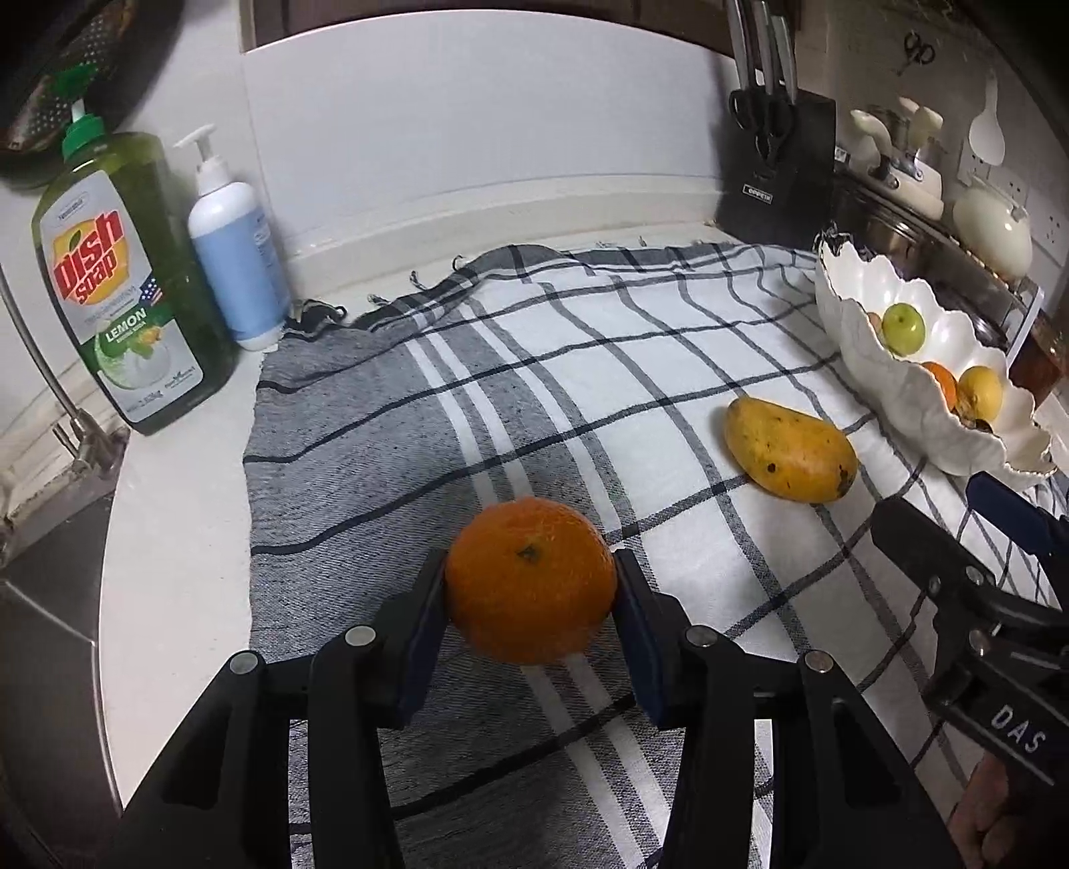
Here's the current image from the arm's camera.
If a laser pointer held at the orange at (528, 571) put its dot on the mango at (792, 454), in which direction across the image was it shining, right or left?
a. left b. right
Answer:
b
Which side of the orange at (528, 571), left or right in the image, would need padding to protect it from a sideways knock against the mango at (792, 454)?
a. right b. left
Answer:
a
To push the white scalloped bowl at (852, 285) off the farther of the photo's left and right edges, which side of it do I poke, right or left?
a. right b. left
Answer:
a
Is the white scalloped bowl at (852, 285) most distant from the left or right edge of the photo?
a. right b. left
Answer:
b
